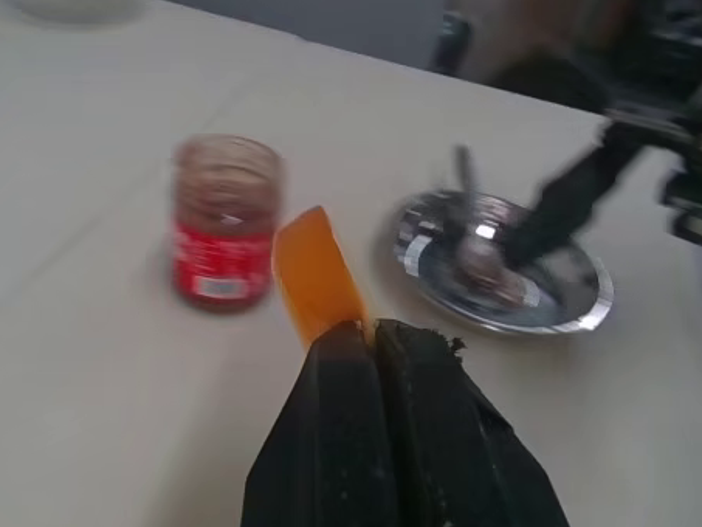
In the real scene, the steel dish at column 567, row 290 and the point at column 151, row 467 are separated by eleven inches, point to point.
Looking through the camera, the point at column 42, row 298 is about thirteen inches away.
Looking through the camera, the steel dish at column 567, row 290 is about fifteen inches away.
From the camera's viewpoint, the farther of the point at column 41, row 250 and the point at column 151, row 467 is the point at column 41, row 250.
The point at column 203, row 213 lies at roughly twelve inches from the camera.
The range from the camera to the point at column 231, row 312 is thirteen inches.
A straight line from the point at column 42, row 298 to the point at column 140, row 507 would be six inches long.
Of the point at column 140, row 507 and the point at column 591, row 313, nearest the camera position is the point at column 140, row 507.
